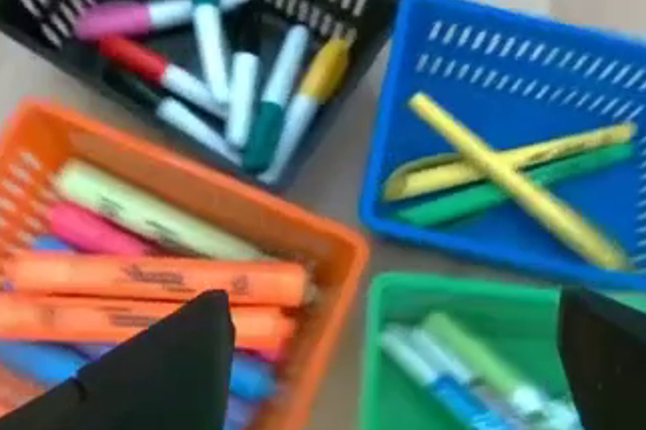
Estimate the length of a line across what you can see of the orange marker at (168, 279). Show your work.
True span ≈ 12.1 cm
Endpoints: (4, 272), (307, 285)
Span in pixels = √((307 − 4)² + (285 − 272)²) = 303 px
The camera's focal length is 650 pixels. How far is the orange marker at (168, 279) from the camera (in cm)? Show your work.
Distance = focal length × true span / span in pixels = 650 × 12.1 / 303 = 26.0 cm
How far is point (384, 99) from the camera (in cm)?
27.0
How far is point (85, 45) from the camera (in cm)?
31.4
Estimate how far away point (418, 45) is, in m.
0.309
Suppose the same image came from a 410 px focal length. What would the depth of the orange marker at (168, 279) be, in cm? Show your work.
Distance = focal length × true span / span in pixels = 410 × 12.1 / 303 = 16.4 cm
